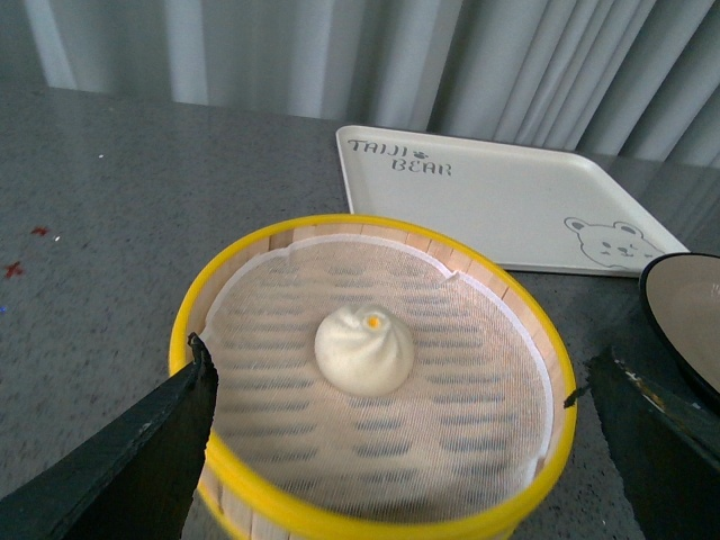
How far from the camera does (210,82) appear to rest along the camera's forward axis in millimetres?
574

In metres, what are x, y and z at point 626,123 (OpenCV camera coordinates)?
(0.422, -0.243, 0.705)

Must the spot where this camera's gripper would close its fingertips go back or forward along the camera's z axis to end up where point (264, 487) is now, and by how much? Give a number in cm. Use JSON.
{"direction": "forward", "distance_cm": 6.6}

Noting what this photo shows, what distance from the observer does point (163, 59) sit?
563 mm

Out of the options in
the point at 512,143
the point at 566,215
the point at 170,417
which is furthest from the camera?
the point at 512,143

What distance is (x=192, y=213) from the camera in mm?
411

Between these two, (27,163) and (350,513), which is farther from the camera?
(27,163)

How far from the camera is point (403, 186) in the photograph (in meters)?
0.528

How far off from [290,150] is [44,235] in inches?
11.28

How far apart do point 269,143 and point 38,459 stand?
42.4cm

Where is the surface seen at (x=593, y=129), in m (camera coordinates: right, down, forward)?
(0.377, -0.237, 0.719)

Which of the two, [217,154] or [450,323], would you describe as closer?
[450,323]

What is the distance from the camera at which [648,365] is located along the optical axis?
14.20 inches

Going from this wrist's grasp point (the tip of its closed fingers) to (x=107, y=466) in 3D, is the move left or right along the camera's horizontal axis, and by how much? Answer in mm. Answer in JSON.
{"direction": "left", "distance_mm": 46}

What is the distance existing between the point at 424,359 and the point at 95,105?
53.3 centimetres

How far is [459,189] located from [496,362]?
313 mm

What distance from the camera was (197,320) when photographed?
235 millimetres

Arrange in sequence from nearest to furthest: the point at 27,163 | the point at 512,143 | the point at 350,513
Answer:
1. the point at 350,513
2. the point at 27,163
3. the point at 512,143

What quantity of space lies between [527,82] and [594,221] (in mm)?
215

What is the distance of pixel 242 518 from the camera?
18.5 centimetres

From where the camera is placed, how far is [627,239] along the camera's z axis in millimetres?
528

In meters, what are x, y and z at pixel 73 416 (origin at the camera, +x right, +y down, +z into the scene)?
(-0.156, 0.076, 0.243)

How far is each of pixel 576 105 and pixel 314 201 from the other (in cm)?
45.0

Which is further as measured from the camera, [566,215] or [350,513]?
[566,215]

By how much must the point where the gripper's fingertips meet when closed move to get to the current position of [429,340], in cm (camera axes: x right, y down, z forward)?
(3.7, 2.0, 19.5)

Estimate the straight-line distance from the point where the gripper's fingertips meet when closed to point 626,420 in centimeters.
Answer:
4.6

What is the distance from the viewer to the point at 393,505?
20.5 cm
